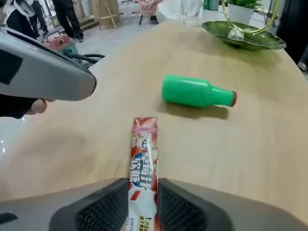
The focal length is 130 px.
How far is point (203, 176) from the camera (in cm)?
11.0
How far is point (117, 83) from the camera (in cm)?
22.3
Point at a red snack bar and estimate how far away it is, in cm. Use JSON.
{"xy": [142, 151], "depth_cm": 12.2}
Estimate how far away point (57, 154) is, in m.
0.141
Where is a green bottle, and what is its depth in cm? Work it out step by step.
Pixel: (196, 92)
Edge pixels: (196, 107), (201, 79)
Apparent size = √((201 − 196)² + (107 − 79)²) = 28 px
Physical size ≈ 3.5 cm
Depth = focal length × physical size ÷ apparent size = 130 × 3.5 ÷ 28 = 16.2 cm
